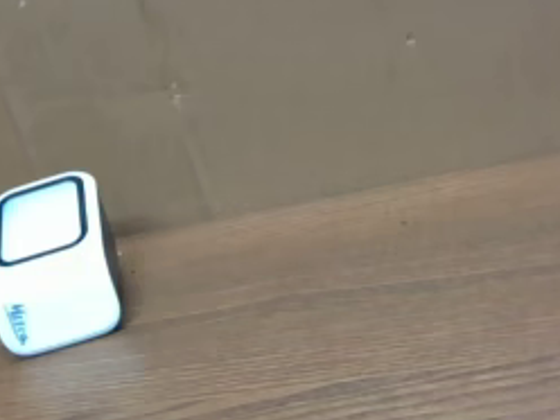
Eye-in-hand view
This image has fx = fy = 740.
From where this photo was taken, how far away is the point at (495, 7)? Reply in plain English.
Along the camera's viewing axis, the point at (495, 7) is 56.7 cm out.
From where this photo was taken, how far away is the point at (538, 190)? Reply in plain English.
Along the camera's viewing axis, the point at (538, 190) is 55.9 cm out.
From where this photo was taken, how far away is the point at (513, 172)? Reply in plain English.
Along the camera's viewing axis, the point at (513, 172) is 59.8 cm out.
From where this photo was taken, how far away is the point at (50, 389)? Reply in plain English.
Along the camera's viewing axis, the point at (50, 389) is 46.4 cm out.
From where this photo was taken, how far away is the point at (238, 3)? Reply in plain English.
Along the camera's viewing axis, the point at (238, 3) is 58.0 cm out.
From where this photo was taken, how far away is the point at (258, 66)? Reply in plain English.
Along the camera's viewing axis, the point at (258, 66) is 60.0 cm out.
